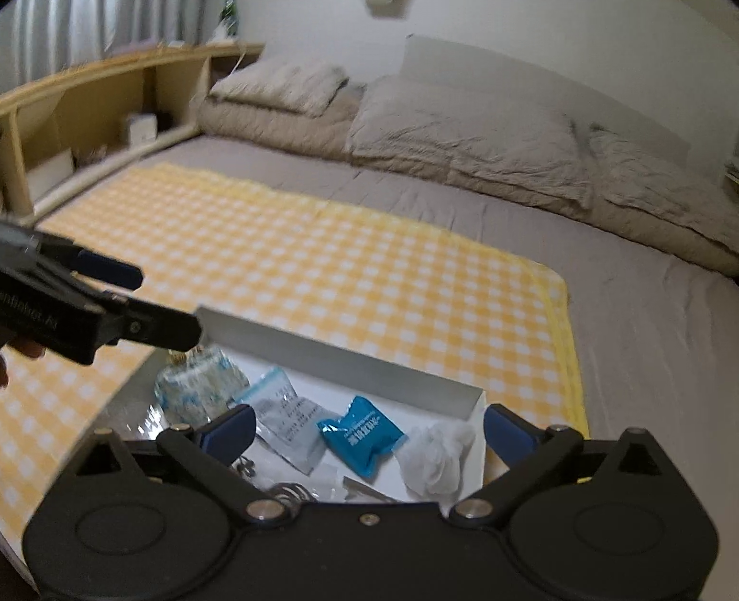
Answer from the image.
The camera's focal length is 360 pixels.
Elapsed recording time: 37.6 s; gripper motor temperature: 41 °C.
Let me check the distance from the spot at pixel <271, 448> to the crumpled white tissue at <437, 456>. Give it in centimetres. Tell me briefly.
They're about 14.7 cm apart.
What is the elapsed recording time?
The elapsed recording time is 37.6 s.
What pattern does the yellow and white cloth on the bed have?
The cloth has a checked gingham pattern.
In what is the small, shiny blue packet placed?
The small blue packet is in an open white box.
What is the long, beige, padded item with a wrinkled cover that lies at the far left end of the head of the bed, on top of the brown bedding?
It is a pillow.
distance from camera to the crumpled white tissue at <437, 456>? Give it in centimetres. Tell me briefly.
Its depth is about 27.6 cm.
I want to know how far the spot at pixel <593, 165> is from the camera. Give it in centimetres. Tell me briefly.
Around 89.5 cm.
